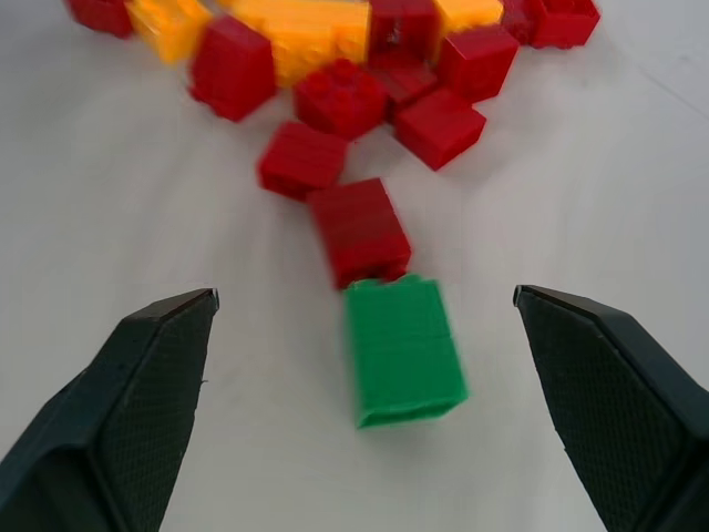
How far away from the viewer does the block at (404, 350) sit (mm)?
Close to 137 millimeters.
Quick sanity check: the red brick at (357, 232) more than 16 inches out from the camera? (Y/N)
N
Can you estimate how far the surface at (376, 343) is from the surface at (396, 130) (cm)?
Just about 11.6 centimeters.
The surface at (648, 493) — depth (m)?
I'd say 0.061 meters.
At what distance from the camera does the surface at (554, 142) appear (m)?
Somewhere near 0.220 meters.
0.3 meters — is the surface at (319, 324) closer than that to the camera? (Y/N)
Y
